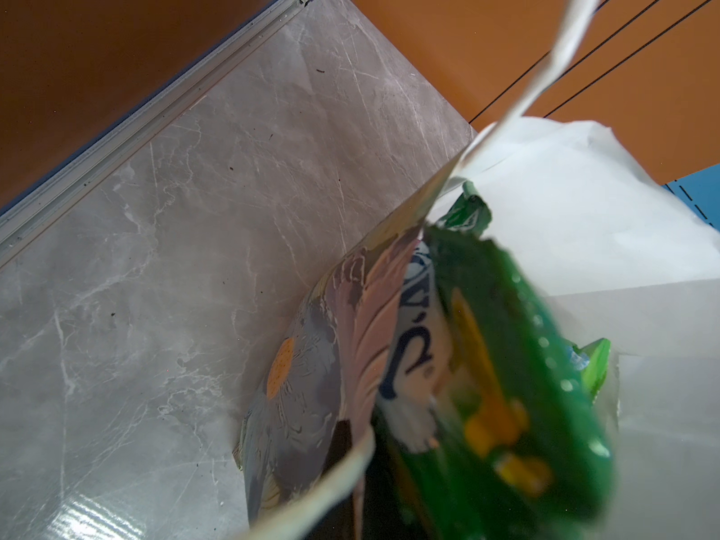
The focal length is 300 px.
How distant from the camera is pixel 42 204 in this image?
24.7 centimetres

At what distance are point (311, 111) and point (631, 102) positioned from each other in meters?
0.449

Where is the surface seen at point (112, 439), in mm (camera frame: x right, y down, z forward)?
(-192, 123, 233)

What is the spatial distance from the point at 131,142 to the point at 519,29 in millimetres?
504

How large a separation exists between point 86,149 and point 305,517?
14.10 inches

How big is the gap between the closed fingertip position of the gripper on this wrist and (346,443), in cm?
1.7

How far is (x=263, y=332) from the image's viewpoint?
0.300m

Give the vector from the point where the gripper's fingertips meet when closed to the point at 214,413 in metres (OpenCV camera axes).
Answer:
(-0.127, 0.069, 0.171)

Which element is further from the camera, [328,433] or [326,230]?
[326,230]

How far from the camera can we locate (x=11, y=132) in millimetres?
217

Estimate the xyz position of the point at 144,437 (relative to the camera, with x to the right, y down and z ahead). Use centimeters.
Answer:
(-17.3, 12.6, 24.2)

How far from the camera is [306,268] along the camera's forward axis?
335mm

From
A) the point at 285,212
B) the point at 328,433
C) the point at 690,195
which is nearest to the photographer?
the point at 328,433

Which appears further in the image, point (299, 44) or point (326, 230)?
point (299, 44)

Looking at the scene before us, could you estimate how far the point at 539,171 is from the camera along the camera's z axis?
4.49 inches

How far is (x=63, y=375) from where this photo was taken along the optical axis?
9.02 inches

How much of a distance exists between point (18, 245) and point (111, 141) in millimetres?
113

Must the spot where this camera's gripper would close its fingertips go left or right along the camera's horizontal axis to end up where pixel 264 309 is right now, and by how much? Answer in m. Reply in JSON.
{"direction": "left", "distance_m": 0.095}

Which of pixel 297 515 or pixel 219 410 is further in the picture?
pixel 219 410

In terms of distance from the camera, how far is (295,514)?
63mm

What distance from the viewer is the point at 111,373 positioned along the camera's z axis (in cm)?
24.2

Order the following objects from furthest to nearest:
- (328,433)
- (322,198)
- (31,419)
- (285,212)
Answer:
(322,198)
(285,212)
(31,419)
(328,433)

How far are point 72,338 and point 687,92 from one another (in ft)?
2.366

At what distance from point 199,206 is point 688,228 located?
0.348 meters

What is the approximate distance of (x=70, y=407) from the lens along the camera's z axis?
0.744 ft

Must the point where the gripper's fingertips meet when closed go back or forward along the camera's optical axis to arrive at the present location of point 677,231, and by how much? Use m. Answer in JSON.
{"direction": "forward", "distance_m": 0.035}

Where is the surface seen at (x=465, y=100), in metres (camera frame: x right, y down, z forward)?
(0.184, -0.277, 0.525)
